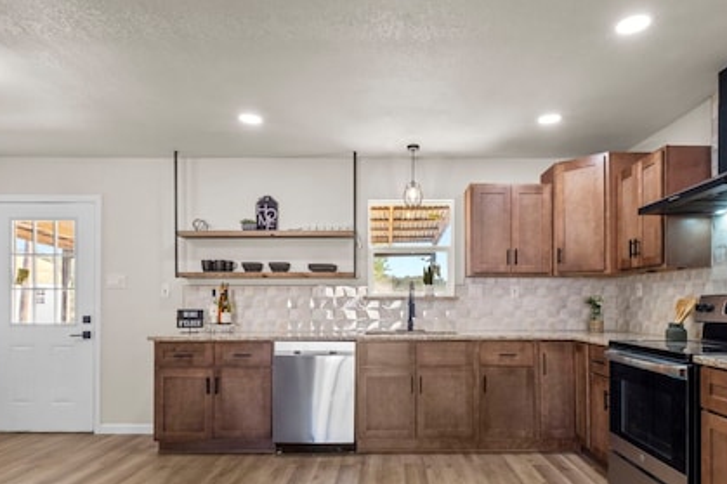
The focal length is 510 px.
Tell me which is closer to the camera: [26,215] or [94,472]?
[94,472]

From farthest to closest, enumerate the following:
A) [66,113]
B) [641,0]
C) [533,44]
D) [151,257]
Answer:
[151,257]
[66,113]
[533,44]
[641,0]

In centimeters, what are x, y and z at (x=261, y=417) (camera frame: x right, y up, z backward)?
(-78, -136, -389)

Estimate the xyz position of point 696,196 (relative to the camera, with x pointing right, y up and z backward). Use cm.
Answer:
(181, 24, -268)

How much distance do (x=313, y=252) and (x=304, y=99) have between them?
1632 mm

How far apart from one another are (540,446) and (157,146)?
13.1ft

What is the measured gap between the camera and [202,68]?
3.06 m

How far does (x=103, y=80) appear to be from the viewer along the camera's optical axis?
10.7 ft

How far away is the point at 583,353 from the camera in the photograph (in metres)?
3.64

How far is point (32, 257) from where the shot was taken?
482cm

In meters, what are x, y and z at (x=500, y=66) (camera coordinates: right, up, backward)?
(0.78, 0.98, -2.93)

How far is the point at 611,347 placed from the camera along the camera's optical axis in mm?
2998

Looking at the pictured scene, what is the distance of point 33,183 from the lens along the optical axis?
4921mm

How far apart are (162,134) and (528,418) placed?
363 centimetres

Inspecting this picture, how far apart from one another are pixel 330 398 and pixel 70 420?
2.50m

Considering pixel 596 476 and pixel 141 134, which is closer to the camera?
pixel 596 476

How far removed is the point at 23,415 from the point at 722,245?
5724mm

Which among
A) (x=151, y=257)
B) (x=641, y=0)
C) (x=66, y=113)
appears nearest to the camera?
(x=641, y=0)

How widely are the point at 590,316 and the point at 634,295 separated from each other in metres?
0.39

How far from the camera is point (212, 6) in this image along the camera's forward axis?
2424 millimetres

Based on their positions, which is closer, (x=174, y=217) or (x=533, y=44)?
(x=533, y=44)

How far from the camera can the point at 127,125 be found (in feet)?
13.3

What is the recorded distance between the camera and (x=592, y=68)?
2.93 meters
